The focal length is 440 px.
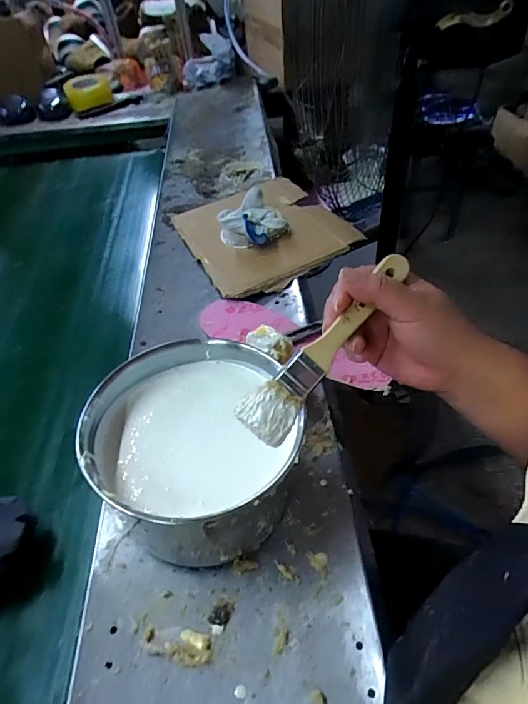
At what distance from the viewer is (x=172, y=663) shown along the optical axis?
328 millimetres

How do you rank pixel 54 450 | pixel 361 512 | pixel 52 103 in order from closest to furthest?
pixel 54 450
pixel 361 512
pixel 52 103

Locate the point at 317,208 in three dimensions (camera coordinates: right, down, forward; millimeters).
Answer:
(90, -241, 732)

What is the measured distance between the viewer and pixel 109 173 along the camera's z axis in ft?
3.864

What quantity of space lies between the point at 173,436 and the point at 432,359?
0.216 meters

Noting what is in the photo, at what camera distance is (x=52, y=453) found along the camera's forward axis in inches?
20.87

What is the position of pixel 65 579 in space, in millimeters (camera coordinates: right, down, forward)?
(-194, 222, 426)

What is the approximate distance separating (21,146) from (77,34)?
114.4cm

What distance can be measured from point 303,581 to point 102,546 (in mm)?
175

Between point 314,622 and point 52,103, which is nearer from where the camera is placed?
point 314,622

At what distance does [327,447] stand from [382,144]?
3.636 ft

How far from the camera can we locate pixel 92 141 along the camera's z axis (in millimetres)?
1397

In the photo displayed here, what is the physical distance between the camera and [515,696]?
18.9 cm

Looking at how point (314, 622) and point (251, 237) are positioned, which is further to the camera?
point (251, 237)

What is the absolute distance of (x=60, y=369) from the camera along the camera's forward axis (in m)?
0.622

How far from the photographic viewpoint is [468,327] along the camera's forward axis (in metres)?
0.308

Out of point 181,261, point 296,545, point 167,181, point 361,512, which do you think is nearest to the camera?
point 296,545

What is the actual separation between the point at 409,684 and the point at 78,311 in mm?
656

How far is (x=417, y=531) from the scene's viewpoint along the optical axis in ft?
3.609

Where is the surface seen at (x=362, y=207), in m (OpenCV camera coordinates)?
(0.261, -0.384, 1.158)

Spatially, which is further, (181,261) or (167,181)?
(167,181)

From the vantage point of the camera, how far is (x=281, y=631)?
1.121 ft

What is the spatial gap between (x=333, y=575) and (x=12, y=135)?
1574 mm
